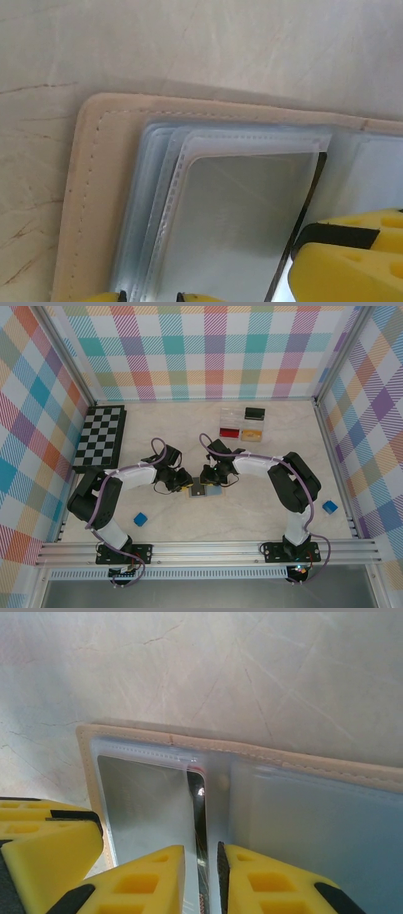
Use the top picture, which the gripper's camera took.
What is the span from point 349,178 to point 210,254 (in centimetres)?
6.1

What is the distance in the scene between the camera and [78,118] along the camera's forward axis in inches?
3.04

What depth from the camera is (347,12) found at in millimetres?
118

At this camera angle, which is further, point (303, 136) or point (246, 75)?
point (303, 136)

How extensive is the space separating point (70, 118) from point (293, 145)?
0.231 feet

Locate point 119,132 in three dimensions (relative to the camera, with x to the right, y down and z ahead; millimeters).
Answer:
(-18, -4, 84)

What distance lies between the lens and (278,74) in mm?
111

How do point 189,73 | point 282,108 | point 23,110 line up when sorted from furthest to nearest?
point 282,108
point 189,73
point 23,110

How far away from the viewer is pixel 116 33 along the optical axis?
76mm

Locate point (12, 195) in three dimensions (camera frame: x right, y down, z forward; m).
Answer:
(-0.038, 0.009, 0.075)

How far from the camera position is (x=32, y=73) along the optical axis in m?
0.07

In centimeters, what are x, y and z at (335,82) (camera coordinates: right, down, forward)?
(4.1, -2.1, 12.9)

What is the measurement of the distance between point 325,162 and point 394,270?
41mm

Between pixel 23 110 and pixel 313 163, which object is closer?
pixel 23 110

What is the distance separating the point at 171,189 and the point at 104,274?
2.7 cm

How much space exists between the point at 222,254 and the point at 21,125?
0.07m

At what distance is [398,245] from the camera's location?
126mm

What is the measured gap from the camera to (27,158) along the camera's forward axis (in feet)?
0.24

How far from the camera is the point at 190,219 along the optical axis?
107 mm

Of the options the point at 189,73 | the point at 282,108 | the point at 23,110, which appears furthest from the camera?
the point at 282,108

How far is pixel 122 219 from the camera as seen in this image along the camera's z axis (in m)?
0.09

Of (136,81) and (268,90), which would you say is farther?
(268,90)
